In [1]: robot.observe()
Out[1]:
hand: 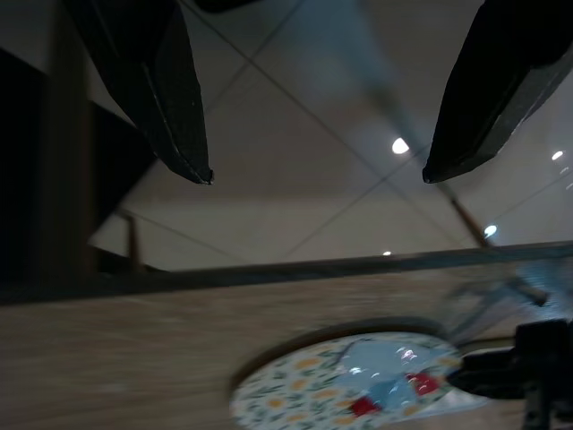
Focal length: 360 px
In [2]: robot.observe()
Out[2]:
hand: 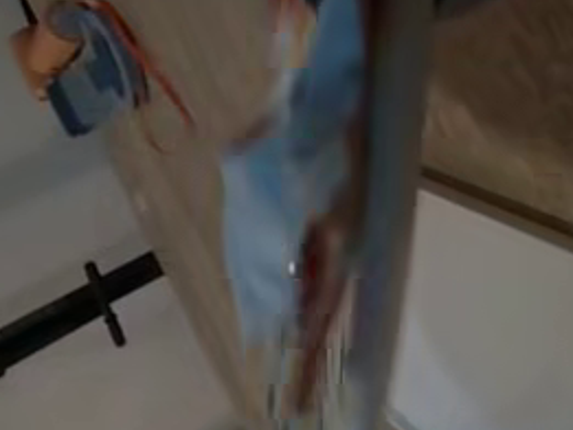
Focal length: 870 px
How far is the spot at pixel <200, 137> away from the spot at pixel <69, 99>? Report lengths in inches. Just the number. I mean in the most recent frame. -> 6.1
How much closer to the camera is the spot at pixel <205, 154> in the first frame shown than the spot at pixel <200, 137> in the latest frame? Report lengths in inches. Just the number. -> 13.5
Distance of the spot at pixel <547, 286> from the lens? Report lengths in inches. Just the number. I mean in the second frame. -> 9.0
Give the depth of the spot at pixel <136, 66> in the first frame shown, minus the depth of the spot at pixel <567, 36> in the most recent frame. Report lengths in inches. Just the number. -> -4.7
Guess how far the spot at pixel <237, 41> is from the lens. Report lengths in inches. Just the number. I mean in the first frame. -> 30.7
